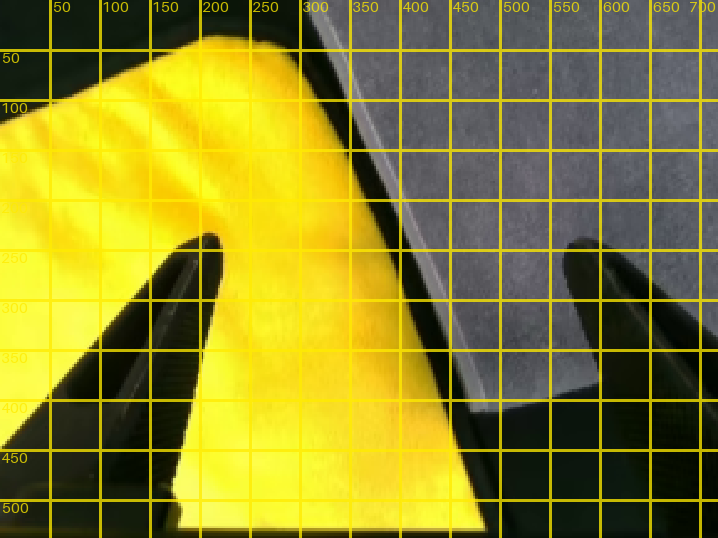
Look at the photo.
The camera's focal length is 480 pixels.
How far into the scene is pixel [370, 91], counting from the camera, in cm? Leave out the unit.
19.9
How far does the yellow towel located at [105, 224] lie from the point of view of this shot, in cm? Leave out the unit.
21.2
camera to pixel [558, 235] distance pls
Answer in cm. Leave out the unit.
20.2
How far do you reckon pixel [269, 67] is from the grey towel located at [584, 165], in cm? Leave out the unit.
13.7
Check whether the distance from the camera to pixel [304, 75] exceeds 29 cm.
No
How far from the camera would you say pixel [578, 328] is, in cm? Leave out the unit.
20.7
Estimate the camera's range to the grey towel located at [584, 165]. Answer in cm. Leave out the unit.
19.9
